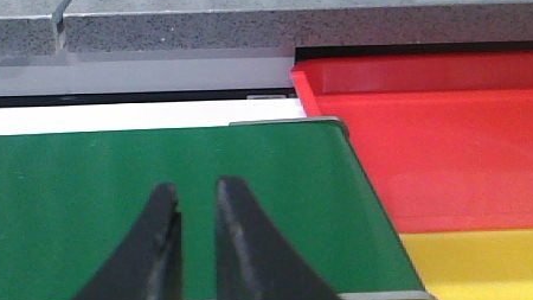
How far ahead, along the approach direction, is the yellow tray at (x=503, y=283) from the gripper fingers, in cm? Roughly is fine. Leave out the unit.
17
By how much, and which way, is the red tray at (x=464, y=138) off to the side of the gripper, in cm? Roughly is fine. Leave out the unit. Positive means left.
-22
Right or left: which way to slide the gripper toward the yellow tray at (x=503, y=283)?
right
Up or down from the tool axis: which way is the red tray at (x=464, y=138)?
down
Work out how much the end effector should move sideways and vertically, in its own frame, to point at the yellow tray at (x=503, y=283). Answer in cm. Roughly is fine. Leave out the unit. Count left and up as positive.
[-17, -16]
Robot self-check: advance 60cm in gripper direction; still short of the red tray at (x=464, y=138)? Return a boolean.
False
